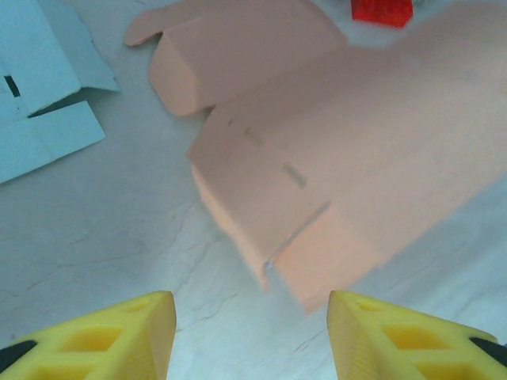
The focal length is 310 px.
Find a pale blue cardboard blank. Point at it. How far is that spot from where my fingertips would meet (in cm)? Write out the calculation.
Where the fingertips would meet: at (251, 308), depth ≈ 9.3 cm
Pale blue cardboard blank: at (34, 142), depth ≈ 24.2 cm
Ahead = object depth − fingertip depth = 24.2 − 9.3 = 14.9 cm
Right of the fingertips ≈ -17.0 cm
Down from the fingertips ≈ -7.4 cm
Straight-line distance = √(ahead² + right² + down²) = √(14.9² + (-17.0)² + (-7.4)²) = 23.8 cm
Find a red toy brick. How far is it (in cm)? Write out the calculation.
Pixel: (394, 13)
Edges: (352, 13), (413, 13)
Apparent size = 413 − 352 = 61 px
Actual size ≈ 6.7 cm
Depth = focal length × actual size / apparent size = 310 × 6.7 / 61 = 34.0 cm
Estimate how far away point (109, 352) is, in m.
0.060
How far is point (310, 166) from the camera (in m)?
0.178
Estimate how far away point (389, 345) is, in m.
0.062
